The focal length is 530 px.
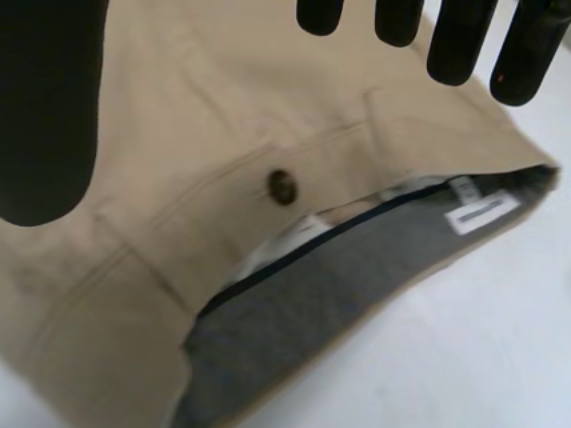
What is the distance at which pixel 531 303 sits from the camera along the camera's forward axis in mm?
317

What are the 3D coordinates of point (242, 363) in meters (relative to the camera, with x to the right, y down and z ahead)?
(-0.017, 0.061, 0.221)

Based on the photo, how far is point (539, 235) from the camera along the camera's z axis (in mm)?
362

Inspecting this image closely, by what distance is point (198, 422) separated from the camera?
0.202 m

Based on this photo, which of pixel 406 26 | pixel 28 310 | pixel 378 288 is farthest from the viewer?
pixel 378 288

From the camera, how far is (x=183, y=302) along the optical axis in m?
0.224

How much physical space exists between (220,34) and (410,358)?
8.81 inches

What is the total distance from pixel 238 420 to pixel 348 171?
0.158 meters

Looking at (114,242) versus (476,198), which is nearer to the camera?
(114,242)

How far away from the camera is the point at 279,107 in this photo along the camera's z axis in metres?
0.317

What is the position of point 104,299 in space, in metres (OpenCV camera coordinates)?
(-0.069, 0.033, 0.209)

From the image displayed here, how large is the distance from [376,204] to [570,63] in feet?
1.553

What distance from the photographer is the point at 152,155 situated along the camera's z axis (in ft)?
0.853

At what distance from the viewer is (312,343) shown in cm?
24.0

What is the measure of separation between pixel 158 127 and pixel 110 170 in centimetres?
3.9

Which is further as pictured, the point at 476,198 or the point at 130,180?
the point at 476,198

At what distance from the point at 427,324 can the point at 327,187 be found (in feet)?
0.300

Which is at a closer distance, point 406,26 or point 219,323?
point 406,26

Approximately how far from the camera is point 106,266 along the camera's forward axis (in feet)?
0.709

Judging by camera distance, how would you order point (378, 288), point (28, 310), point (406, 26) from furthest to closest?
1. point (378, 288)
2. point (28, 310)
3. point (406, 26)

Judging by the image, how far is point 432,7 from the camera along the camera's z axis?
516 millimetres

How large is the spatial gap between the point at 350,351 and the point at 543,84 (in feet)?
1.411

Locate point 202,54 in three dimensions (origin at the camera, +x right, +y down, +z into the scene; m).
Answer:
(-0.050, -0.097, 0.315)
